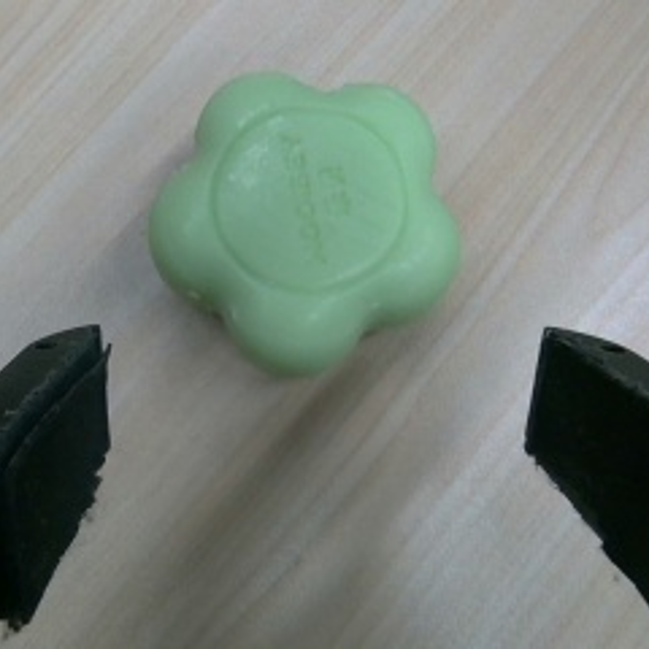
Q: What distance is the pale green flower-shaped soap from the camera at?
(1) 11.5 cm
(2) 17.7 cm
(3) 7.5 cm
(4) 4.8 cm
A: 1
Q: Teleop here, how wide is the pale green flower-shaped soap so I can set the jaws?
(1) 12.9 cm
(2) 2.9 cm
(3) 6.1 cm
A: 3
